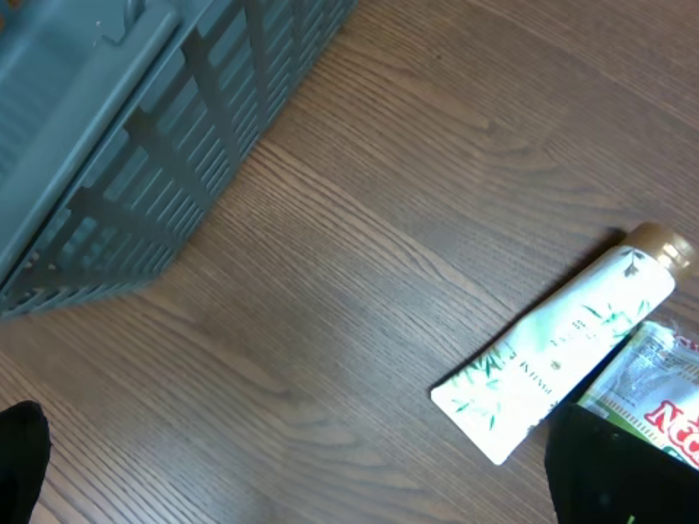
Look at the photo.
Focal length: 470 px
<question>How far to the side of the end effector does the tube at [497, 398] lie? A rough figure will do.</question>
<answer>16 cm to the right</answer>
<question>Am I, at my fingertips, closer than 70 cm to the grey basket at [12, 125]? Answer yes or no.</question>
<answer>Yes</answer>
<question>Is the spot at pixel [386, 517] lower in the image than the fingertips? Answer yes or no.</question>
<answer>Yes</answer>
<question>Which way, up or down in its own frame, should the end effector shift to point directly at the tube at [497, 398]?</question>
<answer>Down</answer>
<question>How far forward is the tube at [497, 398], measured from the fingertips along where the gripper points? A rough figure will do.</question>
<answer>Approximately 21 cm</answer>
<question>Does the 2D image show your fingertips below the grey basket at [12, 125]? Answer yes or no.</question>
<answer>Yes</answer>
